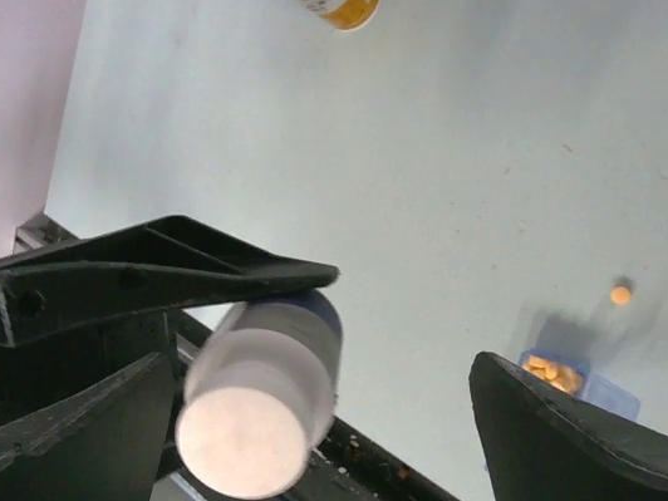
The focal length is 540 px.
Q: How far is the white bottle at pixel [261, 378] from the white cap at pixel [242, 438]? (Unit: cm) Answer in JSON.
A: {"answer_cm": 1.8}
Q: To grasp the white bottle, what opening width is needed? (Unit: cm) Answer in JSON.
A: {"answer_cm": 4.8}
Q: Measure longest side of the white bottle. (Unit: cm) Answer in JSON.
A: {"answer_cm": 7.1}
